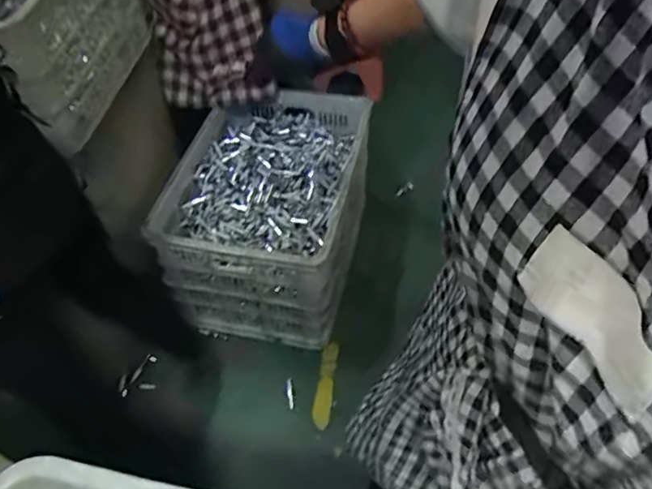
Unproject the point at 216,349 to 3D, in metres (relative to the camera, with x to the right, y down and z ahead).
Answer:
(-0.322, 0.306, 1.552)

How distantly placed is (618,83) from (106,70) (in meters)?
1.340

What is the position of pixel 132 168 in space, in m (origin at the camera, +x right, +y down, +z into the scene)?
(-0.529, -0.208, 1.457)

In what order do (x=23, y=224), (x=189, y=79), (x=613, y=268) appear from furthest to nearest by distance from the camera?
(x=189, y=79), (x=23, y=224), (x=613, y=268)

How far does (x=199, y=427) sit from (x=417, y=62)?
1.613 metres

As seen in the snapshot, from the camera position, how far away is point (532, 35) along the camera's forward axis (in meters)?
0.213

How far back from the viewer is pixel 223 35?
5.027 feet

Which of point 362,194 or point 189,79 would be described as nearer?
point 189,79

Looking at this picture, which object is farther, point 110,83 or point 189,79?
point 189,79

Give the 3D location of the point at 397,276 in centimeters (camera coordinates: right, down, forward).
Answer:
(24.1, 10.7, 181.7)

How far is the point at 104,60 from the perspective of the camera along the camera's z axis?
51.93 inches

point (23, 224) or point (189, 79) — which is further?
point (189, 79)

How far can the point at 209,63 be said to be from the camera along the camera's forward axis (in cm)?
161.0

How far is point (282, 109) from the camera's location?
1.800 metres

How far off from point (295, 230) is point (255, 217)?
116mm

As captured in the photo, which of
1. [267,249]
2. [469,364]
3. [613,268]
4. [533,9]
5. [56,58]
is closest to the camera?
[613,268]

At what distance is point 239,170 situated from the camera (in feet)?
5.039

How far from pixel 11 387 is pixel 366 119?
1203 mm

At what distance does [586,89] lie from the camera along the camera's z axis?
190 millimetres

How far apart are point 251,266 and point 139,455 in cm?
55.2

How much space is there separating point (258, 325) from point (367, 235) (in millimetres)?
526

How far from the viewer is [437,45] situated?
222.0 cm

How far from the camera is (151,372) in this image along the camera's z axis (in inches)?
59.78
